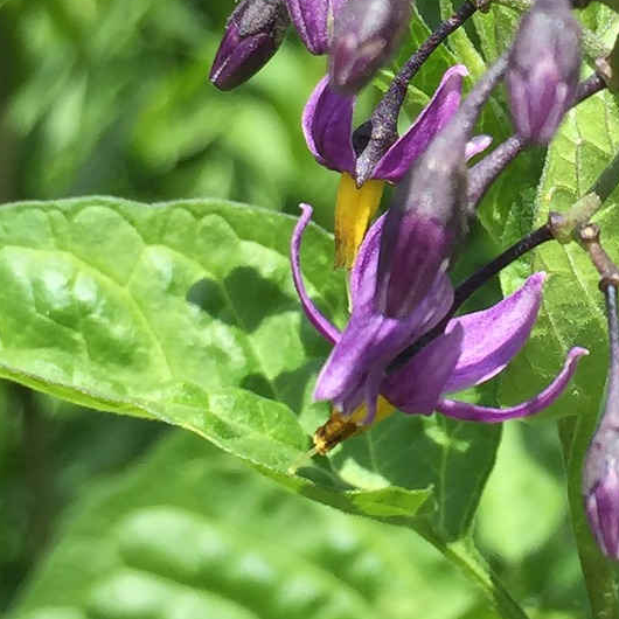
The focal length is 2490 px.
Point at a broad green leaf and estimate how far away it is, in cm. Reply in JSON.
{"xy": [213, 582], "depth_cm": 18.9}
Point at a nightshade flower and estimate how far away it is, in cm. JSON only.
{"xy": [431, 367], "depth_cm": 12.1}
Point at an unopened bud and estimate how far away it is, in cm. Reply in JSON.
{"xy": [546, 55], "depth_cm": 11.2}
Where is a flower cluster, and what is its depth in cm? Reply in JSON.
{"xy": [463, 162], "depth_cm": 11.7}
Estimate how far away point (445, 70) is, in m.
0.13
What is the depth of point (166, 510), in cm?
19.0
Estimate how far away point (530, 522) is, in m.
0.20
